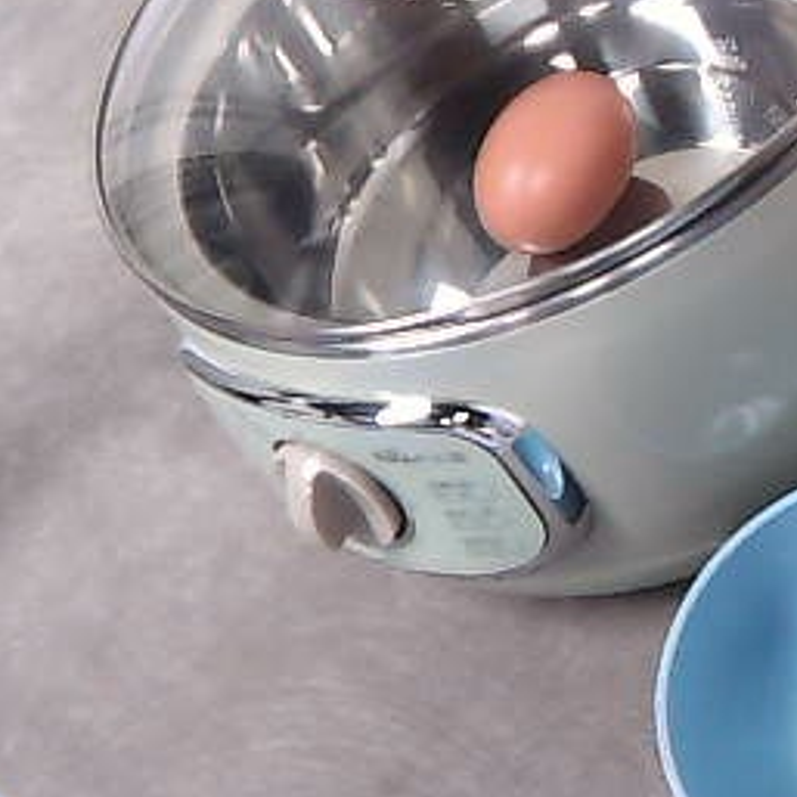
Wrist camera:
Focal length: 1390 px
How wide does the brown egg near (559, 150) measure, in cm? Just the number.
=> 5.4
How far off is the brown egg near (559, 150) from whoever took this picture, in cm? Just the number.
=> 40.1
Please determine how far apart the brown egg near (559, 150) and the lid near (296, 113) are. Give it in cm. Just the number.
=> 10.2
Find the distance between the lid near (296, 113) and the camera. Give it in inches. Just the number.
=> 17.9
